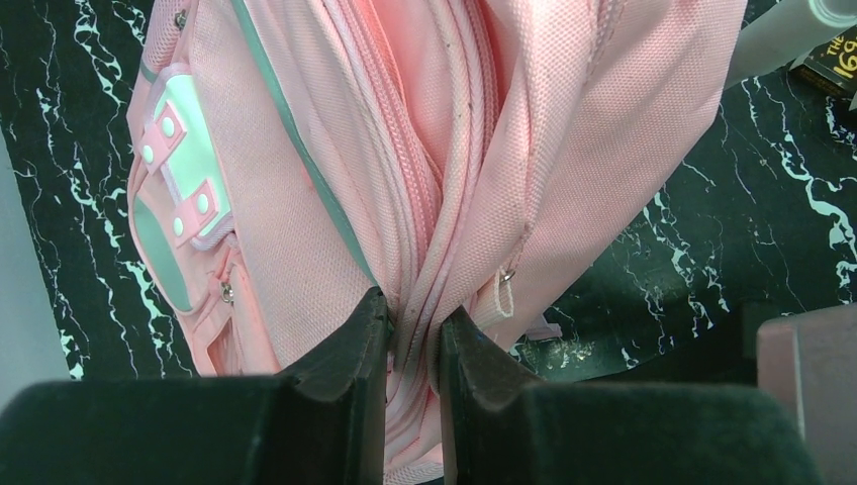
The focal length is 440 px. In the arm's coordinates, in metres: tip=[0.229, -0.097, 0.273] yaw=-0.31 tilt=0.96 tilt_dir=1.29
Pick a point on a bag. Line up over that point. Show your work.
Bag: pixel (417, 147)
Spot straight below the gripper: (413, 298)
Error right in the picture ≈ 0.002 m
Error up in the picture ≈ 0.046 m
Picture right, in the arm's axes = (cos(yaw), sin(yaw)) = (cos(-0.31), sin(-0.31)) = (0.952, -0.305)
Picture up, in the arm's axes = (-sin(yaw), cos(yaw)) = (0.305, 0.952)
Move = error right × picture right + error up × picture up = 0.002 × (0.952, -0.305) + 0.046 × (0.305, 0.952) = (0.016, 0.043) m
New position = tip + move = (0.229, -0.097) + (0.016, 0.043) = (0.245, -0.054) m
Distance to move = √(0.016² + 0.043²) = 0.046 m
Lined up before moving (within 0.02 m)? 0.046 ≥ 0.02, so no
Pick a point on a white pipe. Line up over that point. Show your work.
White pipe: pixel (801, 22)
Spot straight below the gripper: (413, 298)
Error right in the picture ≈ 0.209 m
Error up in the picture ≈ 0.148 m
Picture right, in the arm's axes = (cos(yaw), sin(yaw)) = (cos(-0.31), sin(-0.31)) = (0.952, -0.305)
Picture up, in the arm's axes = (-sin(yaw), cos(yaw)) = (0.305, 0.952)
Move = error right × picture right + error up × picture up = 0.209 × (0.952, -0.305) + 0.148 × (0.305, 0.952) = (0.244, 0.077) m
New position = tip + move = (0.229, -0.097) + (0.244, 0.077) = (0.473, -0.020) m
Distance to move = √(0.244² + 0.077²) = 0.256 m
Lined up before moving (within 0.02 m)? 0.256 ≥ 0.02, so no
